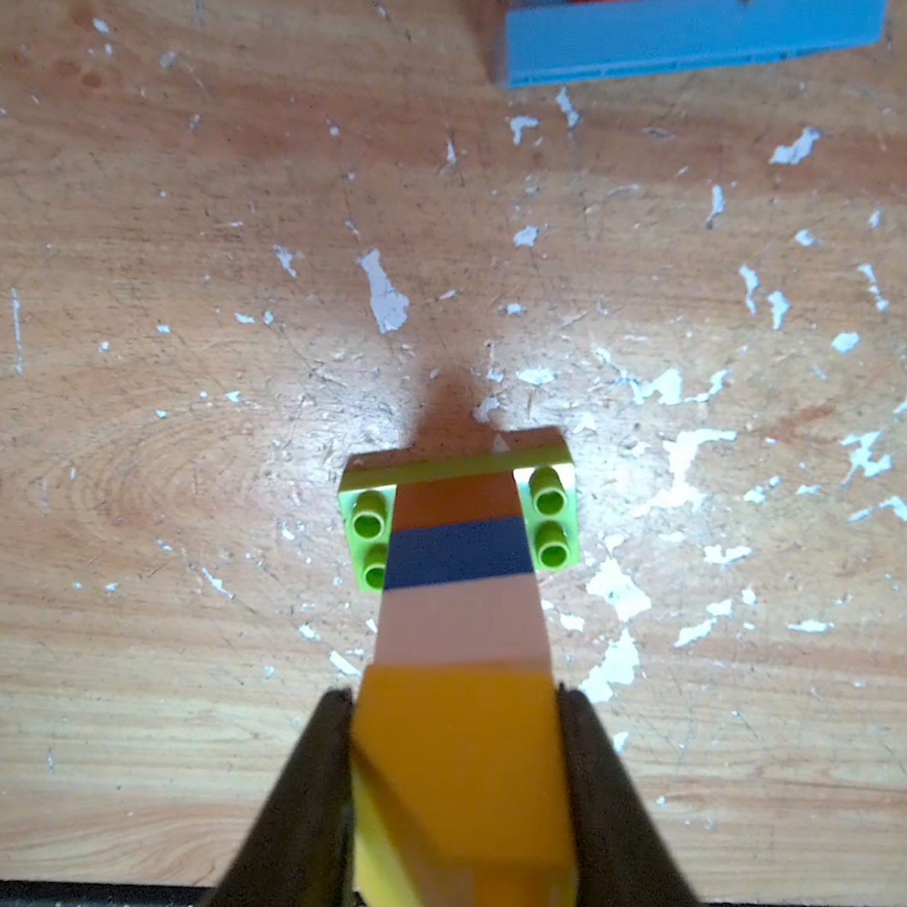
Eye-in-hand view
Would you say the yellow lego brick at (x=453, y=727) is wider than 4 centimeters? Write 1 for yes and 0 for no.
0
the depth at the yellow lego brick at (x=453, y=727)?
Maybe 76 millimeters.
